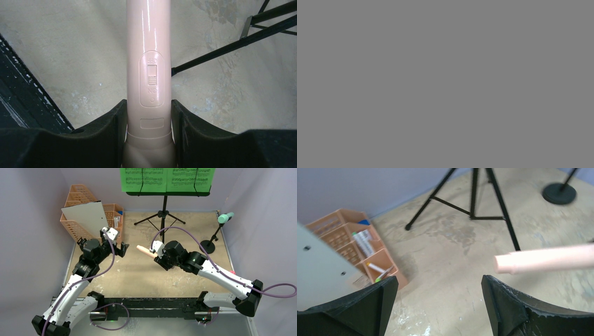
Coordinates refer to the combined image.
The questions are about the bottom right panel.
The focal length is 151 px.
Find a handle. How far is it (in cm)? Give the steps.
Pixel: (547, 259)
Edge pixels: (543, 249), (545, 270)
Span in pixels = sqrt((545 - 543)**2 + (270 - 249)**2) = 21 px
Physical span ~ 2.9 cm
Distance from the camera = focal length * physical span / span in pixels = 151 * 2.9 / 21 = 20.9 cm
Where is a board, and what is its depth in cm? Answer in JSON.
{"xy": [318, 269], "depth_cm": 30.1}
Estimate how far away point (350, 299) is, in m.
0.087
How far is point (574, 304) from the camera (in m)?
0.368
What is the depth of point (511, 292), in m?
0.099
